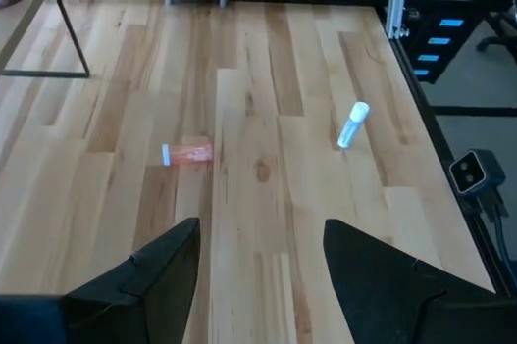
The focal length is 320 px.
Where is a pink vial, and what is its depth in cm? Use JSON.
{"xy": [196, 152], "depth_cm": 43.0}
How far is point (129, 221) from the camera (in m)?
0.374
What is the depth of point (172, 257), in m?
0.074
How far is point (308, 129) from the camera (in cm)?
46.3
